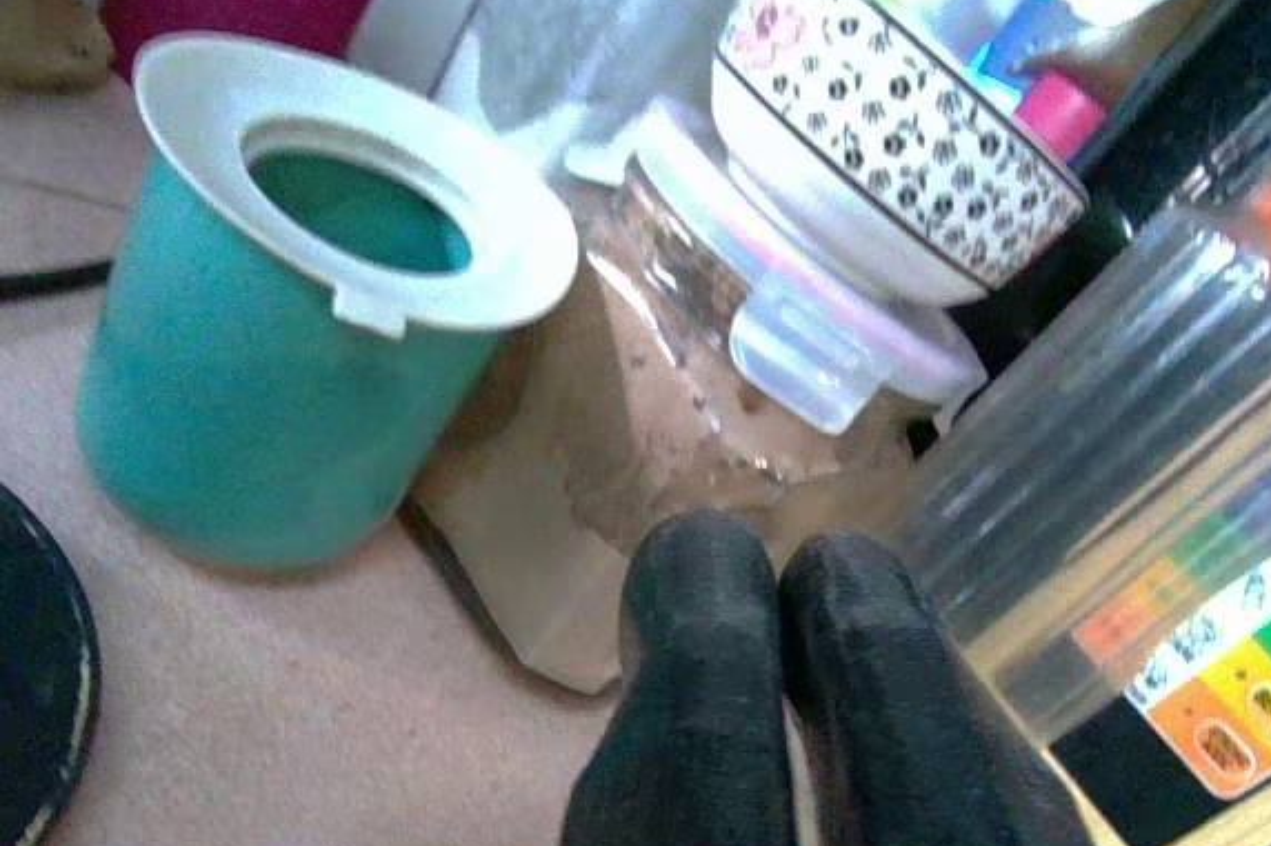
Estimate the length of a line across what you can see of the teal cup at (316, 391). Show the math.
True span ≈ 12.1 cm
Edges: (286, 569), (371, 77)
Span in the image = √((371 − 286)² + (569 − 77)²) = 499 px
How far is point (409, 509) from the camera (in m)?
0.270
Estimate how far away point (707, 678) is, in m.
0.068
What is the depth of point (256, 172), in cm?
18.9
